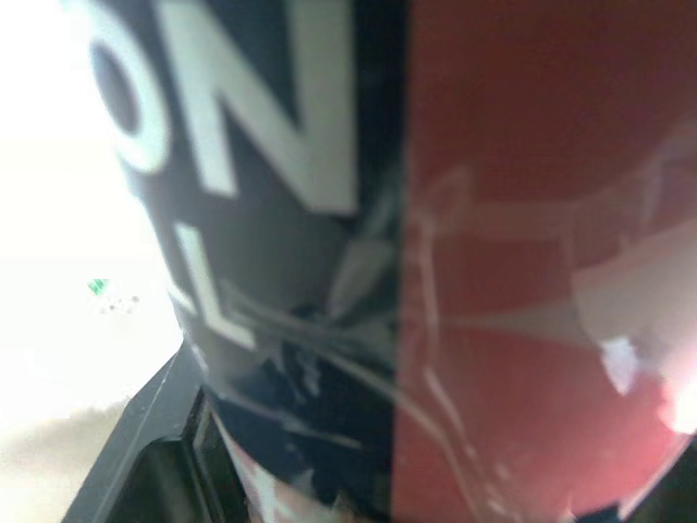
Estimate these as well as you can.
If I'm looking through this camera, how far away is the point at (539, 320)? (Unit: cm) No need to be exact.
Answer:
Close to 4 centimetres.
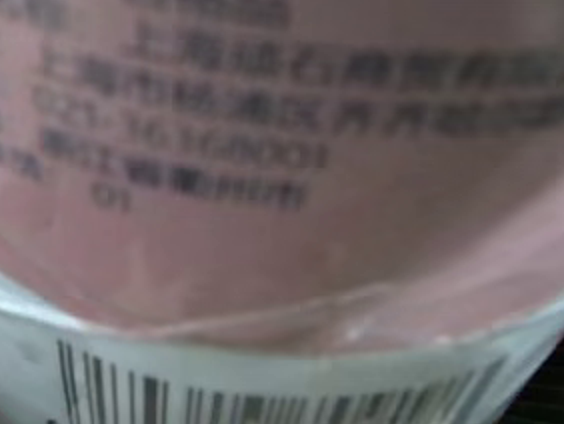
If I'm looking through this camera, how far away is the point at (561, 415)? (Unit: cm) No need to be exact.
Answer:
Close to 7 centimetres.
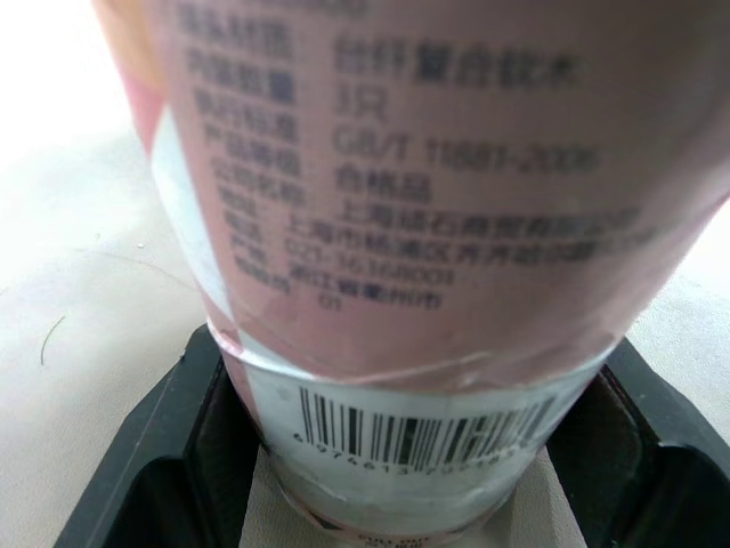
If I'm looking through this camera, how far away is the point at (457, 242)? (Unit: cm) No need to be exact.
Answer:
Close to 4 centimetres.
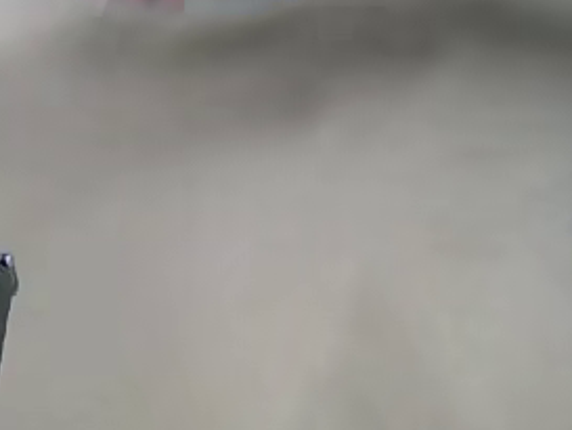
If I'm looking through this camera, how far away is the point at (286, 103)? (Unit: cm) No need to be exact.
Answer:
Close to 24 centimetres.
